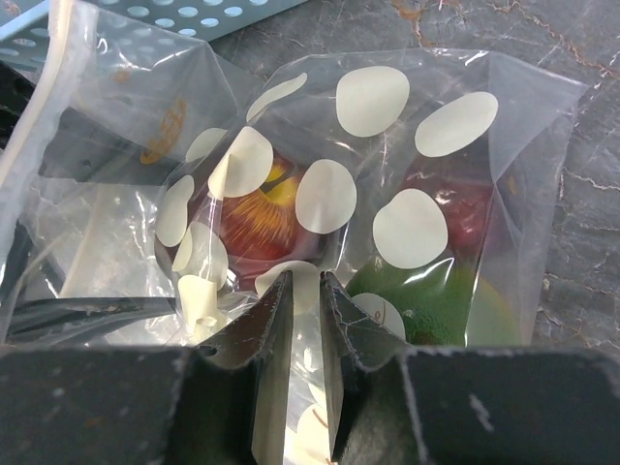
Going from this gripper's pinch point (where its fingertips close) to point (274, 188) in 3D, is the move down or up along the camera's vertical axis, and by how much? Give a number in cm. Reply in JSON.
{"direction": "up", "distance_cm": 3.4}

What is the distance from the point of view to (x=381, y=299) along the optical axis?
0.14 metres

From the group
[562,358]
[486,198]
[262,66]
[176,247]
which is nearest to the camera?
[562,358]

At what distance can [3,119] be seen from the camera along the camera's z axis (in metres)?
0.13

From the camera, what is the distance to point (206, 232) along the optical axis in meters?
0.14

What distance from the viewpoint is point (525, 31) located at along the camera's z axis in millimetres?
153

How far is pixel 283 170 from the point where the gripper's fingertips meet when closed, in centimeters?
4.3

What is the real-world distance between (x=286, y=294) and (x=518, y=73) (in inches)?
5.19

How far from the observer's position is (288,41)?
19.6 cm

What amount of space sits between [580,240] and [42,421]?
0.18m

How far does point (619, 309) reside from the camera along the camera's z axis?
151 mm

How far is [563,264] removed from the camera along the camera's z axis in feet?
0.52

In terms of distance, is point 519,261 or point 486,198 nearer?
point 486,198

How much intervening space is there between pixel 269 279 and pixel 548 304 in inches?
4.72

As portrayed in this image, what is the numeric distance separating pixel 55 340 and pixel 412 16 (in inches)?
7.79

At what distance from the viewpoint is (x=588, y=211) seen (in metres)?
0.15

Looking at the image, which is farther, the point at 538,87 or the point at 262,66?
the point at 262,66

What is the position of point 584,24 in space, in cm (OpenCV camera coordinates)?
(10.6, -8.1, 14.5)

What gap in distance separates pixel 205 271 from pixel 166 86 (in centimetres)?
9.6

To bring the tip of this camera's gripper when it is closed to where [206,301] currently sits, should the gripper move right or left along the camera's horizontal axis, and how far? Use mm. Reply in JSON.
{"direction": "left", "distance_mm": 37}

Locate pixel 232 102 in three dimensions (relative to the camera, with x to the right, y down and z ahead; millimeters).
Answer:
(-43, -73, 209)

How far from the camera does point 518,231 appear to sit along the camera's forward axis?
0.510ft

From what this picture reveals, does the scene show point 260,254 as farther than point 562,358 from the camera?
Yes

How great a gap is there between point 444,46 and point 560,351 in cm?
16.5

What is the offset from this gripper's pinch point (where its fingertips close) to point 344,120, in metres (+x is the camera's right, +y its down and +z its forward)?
(0.016, -0.063, 0.007)

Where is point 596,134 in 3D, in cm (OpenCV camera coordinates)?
(11.3, -3.9, 14.7)

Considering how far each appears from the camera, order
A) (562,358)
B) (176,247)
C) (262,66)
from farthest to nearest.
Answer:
(262,66) → (176,247) → (562,358)
